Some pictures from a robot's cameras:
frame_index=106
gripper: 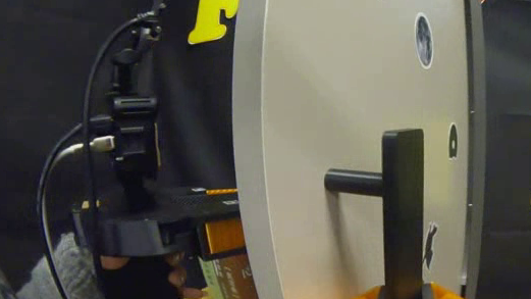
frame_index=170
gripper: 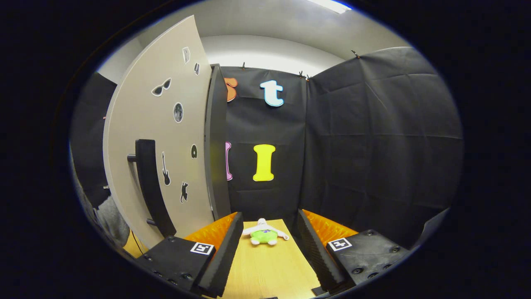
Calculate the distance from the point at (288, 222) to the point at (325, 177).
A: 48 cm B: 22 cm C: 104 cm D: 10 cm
A
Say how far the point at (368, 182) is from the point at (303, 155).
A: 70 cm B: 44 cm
B
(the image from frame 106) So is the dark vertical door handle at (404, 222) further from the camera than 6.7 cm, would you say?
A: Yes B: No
A
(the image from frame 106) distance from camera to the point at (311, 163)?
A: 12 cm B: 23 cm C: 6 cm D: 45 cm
A
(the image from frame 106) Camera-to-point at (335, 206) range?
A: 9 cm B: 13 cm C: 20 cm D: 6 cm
B
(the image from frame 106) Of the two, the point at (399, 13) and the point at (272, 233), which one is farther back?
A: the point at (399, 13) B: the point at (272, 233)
A
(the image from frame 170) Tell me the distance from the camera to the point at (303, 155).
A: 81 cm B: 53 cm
A
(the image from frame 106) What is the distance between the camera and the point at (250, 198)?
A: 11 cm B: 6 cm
A
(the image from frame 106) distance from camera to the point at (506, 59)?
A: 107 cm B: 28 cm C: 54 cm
C
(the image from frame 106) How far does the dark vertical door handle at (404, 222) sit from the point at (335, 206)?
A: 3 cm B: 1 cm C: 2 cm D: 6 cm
A
